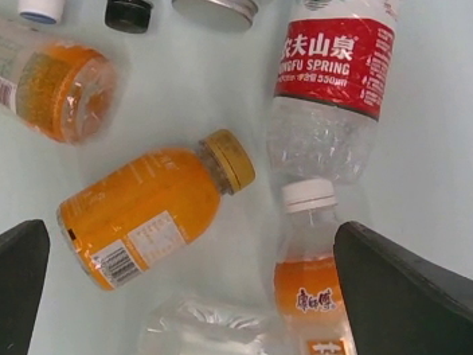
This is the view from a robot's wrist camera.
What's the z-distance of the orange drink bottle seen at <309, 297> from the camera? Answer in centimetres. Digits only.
28.1
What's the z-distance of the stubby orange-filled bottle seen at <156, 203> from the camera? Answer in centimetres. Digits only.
30.0
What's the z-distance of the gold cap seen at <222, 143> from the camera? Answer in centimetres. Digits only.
32.1
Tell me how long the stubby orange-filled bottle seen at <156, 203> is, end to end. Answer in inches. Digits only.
4.6
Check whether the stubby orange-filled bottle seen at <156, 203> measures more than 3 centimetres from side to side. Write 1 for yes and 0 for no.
1
